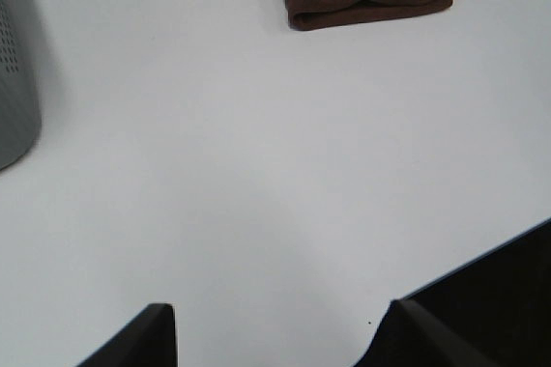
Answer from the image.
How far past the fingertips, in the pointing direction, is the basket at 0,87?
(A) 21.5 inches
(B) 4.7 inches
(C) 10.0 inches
C
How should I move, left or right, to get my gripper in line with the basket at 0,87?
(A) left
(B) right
A
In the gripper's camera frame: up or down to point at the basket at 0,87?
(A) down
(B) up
B
